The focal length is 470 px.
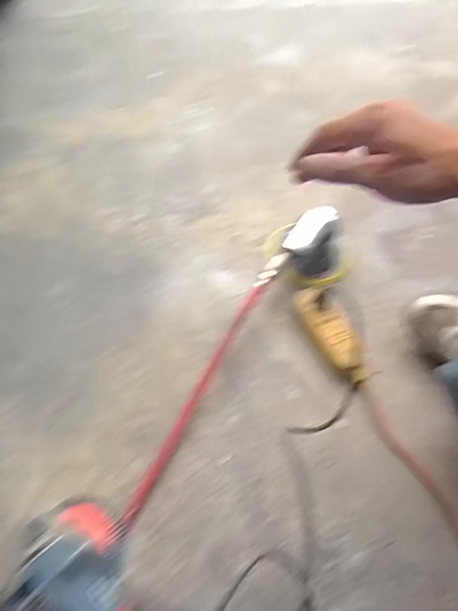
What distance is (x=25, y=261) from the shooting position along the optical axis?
775 mm

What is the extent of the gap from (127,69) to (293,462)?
902 mm

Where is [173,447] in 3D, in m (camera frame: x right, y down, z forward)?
(-0.077, 0.196, 0.651)

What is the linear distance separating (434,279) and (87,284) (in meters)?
0.598

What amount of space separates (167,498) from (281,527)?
153mm

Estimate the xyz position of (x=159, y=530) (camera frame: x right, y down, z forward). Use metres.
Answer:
(-0.087, 0.282, 0.589)

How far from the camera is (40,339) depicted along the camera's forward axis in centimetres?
71.3

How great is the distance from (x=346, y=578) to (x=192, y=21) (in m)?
1.232

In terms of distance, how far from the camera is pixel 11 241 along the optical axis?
31.25 inches

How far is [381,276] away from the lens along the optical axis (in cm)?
83.9

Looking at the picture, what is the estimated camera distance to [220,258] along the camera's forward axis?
2.738 ft

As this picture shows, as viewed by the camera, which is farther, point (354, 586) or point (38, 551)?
point (354, 586)

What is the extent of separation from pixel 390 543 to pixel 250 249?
19.95 inches

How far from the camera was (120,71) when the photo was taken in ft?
3.442

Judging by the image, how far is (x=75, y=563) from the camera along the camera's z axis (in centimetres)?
32.5

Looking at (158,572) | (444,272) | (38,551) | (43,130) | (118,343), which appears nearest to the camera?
(38,551)

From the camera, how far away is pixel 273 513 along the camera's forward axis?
615 millimetres

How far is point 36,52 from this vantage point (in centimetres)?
108.2

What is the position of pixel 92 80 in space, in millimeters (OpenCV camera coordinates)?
(-299, -493, 1032)

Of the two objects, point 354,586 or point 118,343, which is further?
point 118,343

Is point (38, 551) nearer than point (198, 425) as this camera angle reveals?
Yes

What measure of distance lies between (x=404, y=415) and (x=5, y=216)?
0.737 metres

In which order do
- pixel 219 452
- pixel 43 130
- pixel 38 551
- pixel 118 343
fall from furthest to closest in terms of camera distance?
pixel 43 130 → pixel 118 343 → pixel 219 452 → pixel 38 551
